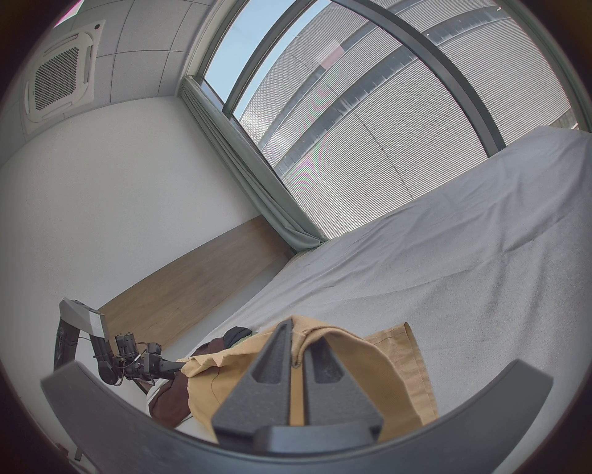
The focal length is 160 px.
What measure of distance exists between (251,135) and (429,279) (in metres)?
1.630

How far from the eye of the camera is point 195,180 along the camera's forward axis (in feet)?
3.767

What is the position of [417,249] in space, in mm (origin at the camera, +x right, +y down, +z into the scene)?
(337, 31, 372)

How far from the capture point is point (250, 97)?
1.151 meters

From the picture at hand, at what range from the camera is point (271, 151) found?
125.9cm

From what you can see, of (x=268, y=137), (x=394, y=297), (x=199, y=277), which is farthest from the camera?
(x=268, y=137)

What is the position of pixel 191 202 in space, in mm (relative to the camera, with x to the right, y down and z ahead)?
(-783, -267, 1068)

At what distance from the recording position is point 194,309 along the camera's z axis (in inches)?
31.35

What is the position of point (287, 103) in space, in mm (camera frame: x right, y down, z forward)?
(-55, -1033, 1009)

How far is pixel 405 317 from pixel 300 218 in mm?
1058

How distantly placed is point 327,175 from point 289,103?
25.72 inches

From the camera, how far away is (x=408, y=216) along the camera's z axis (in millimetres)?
602

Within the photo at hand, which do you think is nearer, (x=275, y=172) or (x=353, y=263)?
(x=353, y=263)

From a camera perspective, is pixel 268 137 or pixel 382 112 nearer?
pixel 382 112

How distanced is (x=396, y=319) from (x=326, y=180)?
101.9cm

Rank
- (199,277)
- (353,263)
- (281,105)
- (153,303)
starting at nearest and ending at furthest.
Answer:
1. (353,263)
2. (153,303)
3. (199,277)
4. (281,105)

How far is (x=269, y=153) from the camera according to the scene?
4.184 ft

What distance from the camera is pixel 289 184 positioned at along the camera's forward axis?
1267mm

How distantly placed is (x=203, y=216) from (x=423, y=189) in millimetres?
1496

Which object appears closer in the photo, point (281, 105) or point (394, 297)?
point (394, 297)

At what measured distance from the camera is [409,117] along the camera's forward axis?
64.9cm

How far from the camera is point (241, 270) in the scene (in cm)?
108.8

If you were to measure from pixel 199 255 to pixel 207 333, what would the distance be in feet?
1.602
